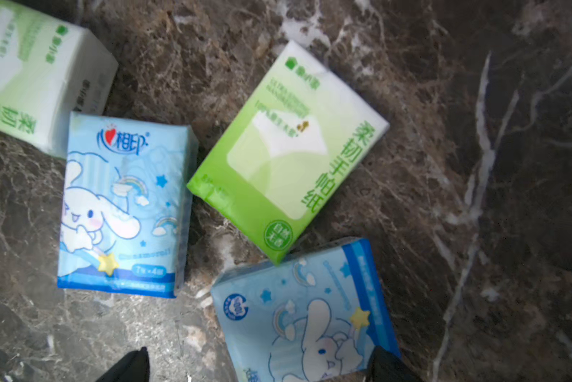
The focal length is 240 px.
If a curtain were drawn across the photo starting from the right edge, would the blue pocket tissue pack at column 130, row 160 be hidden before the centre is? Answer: no
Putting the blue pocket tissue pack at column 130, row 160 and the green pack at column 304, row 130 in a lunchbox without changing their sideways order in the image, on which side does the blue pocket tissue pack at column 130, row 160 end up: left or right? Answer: left
